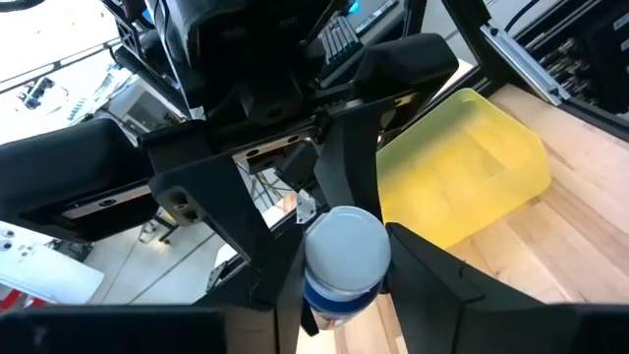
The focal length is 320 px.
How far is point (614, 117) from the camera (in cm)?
34.9
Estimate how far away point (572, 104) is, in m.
0.40
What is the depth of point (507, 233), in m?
0.36
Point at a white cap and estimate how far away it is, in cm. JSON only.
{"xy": [348, 245], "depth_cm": 9.5}
